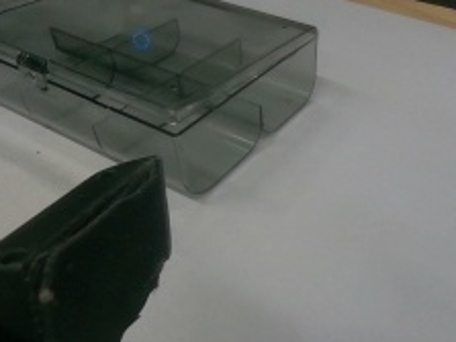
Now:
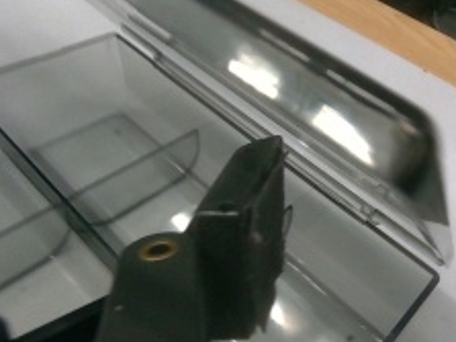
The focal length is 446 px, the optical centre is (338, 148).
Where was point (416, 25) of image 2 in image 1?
out of view
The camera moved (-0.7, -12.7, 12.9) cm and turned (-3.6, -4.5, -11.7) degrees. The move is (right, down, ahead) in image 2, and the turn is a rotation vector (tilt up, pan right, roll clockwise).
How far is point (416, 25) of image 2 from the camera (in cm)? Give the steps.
Same point in image 1: out of view, so can't triangulate
Depth ≈ 40.2 cm
